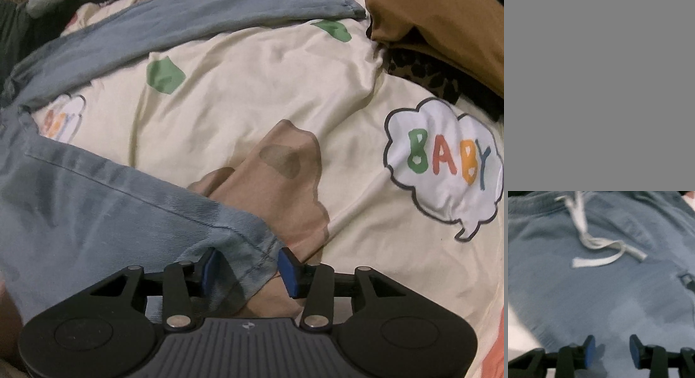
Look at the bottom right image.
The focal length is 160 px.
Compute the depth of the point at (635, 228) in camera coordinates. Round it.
Approximately 12 inches.
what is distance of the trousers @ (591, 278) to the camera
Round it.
11 inches from the camera.
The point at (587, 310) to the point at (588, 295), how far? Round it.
Roughly 1 inch.
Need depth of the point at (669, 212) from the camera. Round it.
The depth is 15 inches.
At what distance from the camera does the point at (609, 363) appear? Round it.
Somewhere near 9 inches.
